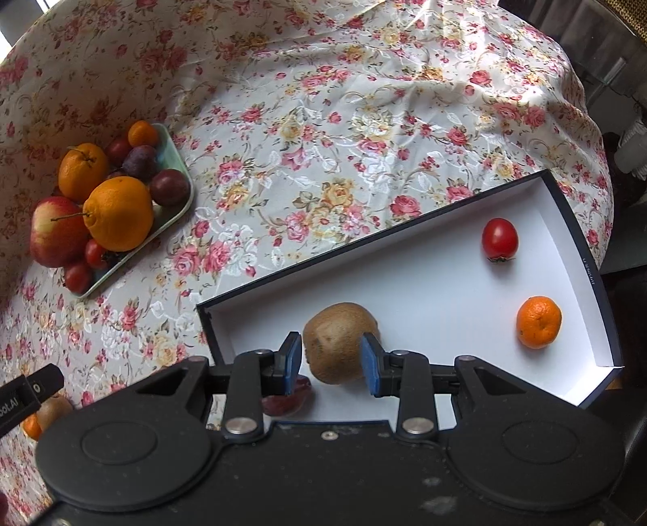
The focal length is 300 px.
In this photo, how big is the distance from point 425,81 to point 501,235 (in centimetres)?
18.2

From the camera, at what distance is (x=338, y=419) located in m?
0.212

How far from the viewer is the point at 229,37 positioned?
0.274m

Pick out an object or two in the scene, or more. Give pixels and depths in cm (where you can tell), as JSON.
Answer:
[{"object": "plum", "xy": [289, 399]}, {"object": "kiwi", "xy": [338, 340], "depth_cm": 18.3}, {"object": "white box", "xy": [582, 259], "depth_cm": 21.2}, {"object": "mandarin", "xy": [539, 322], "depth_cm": 19.8}, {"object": "tomato", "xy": [500, 240], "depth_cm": 21.9}]

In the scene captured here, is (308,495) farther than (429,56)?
No

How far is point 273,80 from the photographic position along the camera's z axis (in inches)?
12.05

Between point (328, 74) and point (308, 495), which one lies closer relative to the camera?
point (308, 495)

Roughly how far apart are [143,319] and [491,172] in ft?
1.194

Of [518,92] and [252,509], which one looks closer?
[252,509]

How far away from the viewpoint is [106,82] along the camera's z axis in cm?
20.9

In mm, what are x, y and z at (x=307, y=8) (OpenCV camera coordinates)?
(-34, -360, 308)

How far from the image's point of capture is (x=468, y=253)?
0.242 metres

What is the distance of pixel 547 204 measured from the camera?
237mm

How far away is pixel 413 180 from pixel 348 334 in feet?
0.509

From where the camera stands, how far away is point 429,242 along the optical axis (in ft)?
0.799

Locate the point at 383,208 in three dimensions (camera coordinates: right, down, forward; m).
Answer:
(0.044, -0.048, 0.252)

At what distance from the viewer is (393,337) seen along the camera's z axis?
227mm
